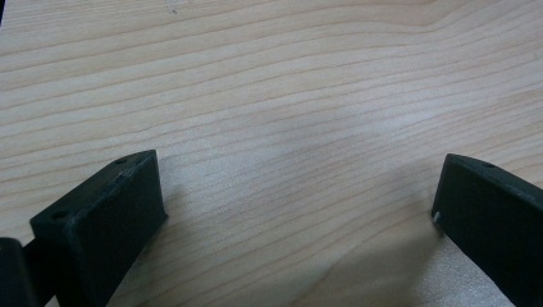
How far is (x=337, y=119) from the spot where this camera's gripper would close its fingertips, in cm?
2.8

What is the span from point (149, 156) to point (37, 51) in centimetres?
9.7

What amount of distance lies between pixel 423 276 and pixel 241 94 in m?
0.095

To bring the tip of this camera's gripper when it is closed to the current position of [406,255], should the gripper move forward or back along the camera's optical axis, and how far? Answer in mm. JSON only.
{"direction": "back", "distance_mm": 21}

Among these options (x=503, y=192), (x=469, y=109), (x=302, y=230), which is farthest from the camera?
(x=469, y=109)

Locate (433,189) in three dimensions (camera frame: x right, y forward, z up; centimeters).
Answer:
(6.0, 10.2, -1.3)

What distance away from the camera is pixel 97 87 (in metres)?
0.118

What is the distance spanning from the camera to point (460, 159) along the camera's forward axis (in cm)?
7.6

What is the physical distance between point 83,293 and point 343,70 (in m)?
0.118

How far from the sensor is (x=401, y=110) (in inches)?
4.56

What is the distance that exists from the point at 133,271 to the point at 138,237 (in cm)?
2.4

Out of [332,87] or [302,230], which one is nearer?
[302,230]

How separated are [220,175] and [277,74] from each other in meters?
0.052

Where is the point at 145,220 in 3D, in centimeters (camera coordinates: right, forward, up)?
(-3.5, 7.6, -1.8)

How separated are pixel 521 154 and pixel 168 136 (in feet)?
0.457

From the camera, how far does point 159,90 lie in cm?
11.8

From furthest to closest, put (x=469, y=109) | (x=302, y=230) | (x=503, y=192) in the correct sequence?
(x=469, y=109) → (x=302, y=230) → (x=503, y=192)

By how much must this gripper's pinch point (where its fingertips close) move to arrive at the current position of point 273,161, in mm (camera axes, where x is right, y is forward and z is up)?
(-9, -8, 4)

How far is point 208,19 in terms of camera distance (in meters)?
0.136

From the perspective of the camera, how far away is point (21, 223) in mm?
95

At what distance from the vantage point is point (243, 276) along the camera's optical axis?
0.089m

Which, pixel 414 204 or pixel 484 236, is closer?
pixel 484 236

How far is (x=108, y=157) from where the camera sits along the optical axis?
105 millimetres

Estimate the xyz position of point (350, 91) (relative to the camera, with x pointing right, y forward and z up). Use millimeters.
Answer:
(34, 120, 27)

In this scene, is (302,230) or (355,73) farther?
(355,73)

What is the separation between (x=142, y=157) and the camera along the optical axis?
0.257ft

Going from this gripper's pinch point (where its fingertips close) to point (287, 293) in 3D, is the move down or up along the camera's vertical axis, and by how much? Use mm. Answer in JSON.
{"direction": "down", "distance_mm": 37}
